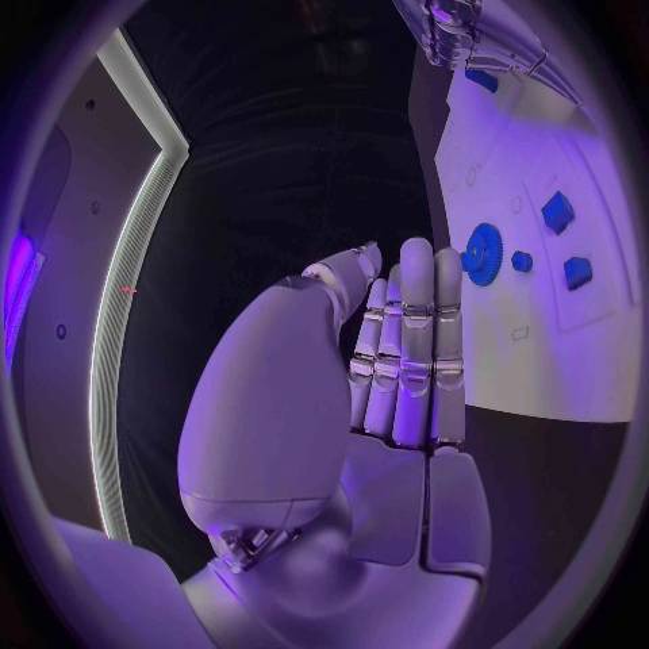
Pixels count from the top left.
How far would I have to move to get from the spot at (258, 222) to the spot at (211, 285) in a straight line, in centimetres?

31.0 cm

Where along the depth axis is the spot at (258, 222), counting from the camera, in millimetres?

717 mm

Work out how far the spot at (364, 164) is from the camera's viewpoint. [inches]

26.8 in

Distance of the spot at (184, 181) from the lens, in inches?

33.7 in

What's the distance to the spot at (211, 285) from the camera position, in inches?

28.2 in

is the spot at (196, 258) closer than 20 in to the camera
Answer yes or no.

No

